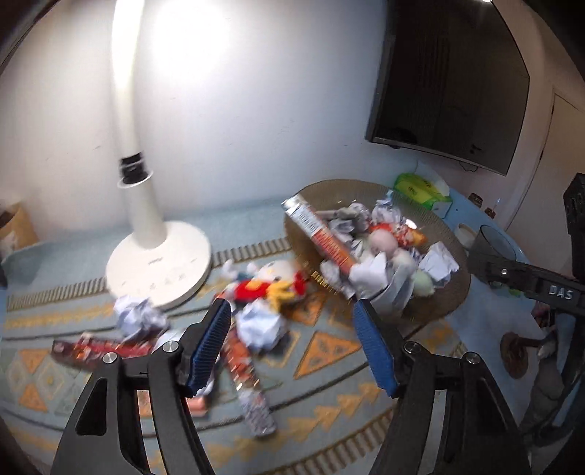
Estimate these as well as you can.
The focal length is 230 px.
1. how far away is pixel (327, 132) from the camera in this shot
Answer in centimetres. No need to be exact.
37 centimetres
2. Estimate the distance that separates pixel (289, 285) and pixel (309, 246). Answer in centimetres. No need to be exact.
6 centimetres
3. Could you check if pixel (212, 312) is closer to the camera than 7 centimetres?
no
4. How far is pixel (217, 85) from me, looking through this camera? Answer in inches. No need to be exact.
10 inches
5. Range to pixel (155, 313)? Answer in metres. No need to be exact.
0.19 metres
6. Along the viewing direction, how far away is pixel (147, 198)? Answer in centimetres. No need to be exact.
23 centimetres
